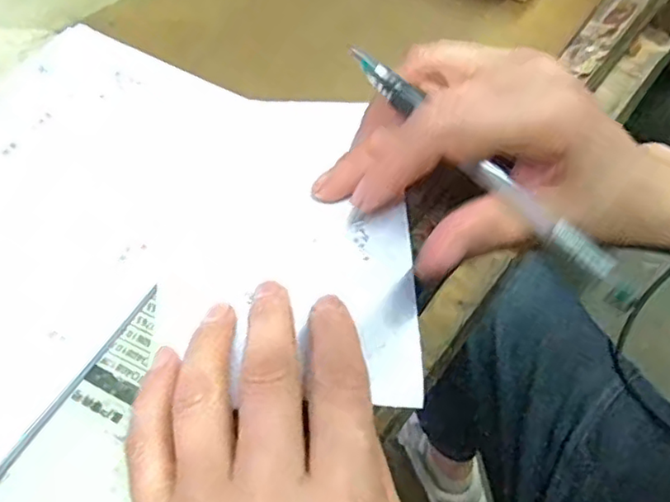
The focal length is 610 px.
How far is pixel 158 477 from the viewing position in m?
0.183

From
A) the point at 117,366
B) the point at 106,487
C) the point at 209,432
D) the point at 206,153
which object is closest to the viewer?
the point at 209,432

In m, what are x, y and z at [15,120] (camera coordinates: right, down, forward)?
(-0.145, -0.059, 0.278)

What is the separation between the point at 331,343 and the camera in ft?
0.659

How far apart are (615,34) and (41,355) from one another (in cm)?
31.0

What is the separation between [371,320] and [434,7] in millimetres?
187

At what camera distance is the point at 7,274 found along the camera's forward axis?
0.778 ft

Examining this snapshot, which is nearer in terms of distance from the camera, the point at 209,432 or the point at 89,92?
the point at 209,432

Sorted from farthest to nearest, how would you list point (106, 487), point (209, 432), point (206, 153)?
point (206, 153)
point (106, 487)
point (209, 432)

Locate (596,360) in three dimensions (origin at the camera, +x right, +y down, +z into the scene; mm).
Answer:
(223, 93, 521)

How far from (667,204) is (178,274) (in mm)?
200

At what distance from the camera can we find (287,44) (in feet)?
1.017

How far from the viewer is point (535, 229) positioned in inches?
8.62

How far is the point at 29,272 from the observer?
238 millimetres

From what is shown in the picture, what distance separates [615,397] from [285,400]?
0.407 meters

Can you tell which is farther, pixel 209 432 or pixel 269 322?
pixel 269 322

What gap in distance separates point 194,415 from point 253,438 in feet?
0.065

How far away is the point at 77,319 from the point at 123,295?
0.018 m

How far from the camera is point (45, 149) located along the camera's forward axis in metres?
0.271

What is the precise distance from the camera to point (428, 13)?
320 mm

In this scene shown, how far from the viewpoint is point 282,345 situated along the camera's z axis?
0.647ft

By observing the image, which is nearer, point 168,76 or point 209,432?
point 209,432

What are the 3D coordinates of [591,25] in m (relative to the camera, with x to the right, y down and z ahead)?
(0.135, -0.119, 0.322)
